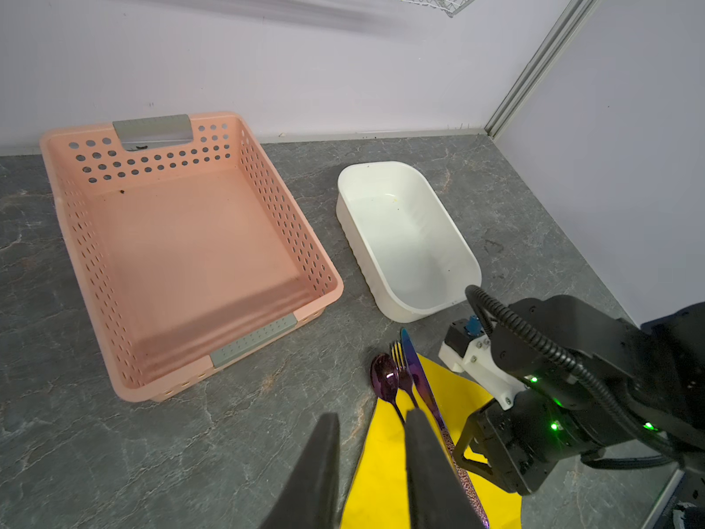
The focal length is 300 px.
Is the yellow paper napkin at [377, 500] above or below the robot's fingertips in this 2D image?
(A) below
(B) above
A
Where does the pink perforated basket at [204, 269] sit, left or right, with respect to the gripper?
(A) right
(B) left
B
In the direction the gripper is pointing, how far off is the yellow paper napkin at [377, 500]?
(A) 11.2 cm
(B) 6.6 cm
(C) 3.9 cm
A
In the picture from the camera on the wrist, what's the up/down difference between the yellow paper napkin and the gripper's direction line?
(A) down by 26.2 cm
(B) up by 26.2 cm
A
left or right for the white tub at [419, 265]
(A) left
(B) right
B
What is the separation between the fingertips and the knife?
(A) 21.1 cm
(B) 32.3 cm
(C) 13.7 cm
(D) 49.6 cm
B
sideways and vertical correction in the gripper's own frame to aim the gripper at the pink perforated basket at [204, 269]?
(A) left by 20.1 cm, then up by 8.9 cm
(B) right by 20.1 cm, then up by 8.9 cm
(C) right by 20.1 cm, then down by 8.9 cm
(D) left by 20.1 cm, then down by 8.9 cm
D
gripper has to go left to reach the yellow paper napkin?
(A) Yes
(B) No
B
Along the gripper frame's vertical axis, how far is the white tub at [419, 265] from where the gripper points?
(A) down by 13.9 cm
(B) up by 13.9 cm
A
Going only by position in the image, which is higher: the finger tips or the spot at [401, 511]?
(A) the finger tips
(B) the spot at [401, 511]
A
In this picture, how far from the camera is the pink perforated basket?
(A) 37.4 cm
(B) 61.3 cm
A
